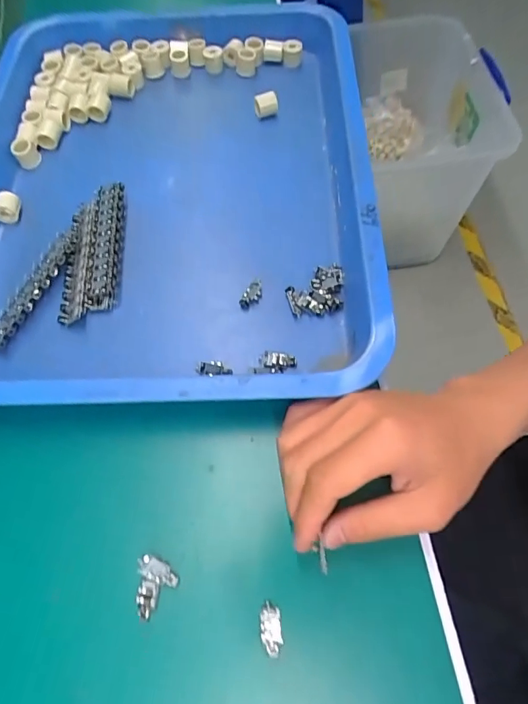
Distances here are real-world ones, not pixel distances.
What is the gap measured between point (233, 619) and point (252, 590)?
0.023m

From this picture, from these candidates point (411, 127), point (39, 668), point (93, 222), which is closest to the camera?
point (39, 668)

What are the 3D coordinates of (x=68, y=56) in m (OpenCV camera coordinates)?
(-0.206, -0.310, 0.498)

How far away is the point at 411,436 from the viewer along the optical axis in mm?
254

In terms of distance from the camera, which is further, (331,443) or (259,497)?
(259,497)

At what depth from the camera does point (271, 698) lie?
1.039ft

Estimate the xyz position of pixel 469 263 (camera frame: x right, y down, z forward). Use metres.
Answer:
(0.577, -0.248, 1.335)

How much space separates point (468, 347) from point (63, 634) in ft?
4.566

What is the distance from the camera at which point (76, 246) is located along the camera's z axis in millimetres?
379

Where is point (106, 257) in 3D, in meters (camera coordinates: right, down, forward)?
(-0.123, -0.074, 0.372)

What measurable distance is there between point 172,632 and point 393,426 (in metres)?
0.218

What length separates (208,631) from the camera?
33.4 cm

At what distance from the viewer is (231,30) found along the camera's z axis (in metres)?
0.550

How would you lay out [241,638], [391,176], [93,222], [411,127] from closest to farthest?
[241,638] → [93,222] → [391,176] → [411,127]

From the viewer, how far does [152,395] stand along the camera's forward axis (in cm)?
30.2

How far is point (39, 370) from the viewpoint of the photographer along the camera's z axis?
35.4 centimetres

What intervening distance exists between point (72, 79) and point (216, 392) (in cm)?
38.3

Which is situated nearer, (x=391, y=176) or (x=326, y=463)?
(x=326, y=463)

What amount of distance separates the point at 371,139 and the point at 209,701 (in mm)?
1242

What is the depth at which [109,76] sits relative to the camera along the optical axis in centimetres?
46.8

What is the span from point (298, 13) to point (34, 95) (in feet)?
0.929

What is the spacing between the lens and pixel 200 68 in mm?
509

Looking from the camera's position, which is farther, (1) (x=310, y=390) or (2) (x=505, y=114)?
(2) (x=505, y=114)
